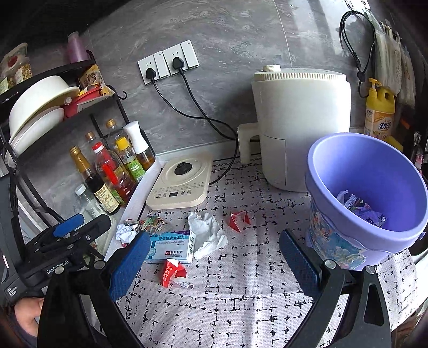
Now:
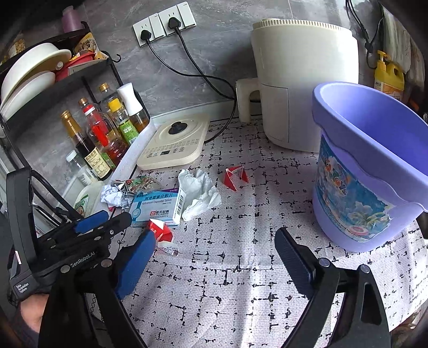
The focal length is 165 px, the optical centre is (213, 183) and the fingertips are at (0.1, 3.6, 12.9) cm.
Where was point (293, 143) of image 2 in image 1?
[289, 185]
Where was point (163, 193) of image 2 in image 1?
[176, 235]
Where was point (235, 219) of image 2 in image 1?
[240, 257]
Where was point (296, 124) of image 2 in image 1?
[292, 171]
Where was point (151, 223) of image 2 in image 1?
[167, 262]
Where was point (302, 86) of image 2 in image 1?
[299, 137]
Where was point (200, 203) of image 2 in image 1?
[210, 244]
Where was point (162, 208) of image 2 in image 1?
[176, 249]
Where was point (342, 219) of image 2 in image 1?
[327, 256]
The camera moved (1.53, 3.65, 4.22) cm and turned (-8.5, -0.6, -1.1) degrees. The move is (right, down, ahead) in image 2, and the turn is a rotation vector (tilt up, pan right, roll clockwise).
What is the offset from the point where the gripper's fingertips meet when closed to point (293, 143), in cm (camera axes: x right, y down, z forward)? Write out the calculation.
Match in image 1: (289, 185)
Lens distortion: too large to triangulate
Depth by eye ≈ 28.4 cm
Right of the camera ≈ 15.3 cm
Down from the camera ≈ -7.8 cm
From the fingertips = (right, down, depth) - fingertips = (15.3, -7.8, 28.4) - (0.1, 3.6, 12.9) = (15.2, -11.4, 15.5) cm
If I closed now, would that point be between the fingertips? no
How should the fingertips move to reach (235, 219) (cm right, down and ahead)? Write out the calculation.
Match in image 1: (240, 257)
Lens distortion: too large to triangulate
Depth by eye ≈ 24.1 cm
Right of the camera ≈ 3.3 cm
Down from the camera ≈ 5.4 cm
From the fingertips = (right, down, depth) - fingertips = (3.3, 5.4, 24.1) - (0.1, 3.6, 12.9) = (3.2, 1.8, 11.2) cm
If I closed now, would that point be between the fingertips? no
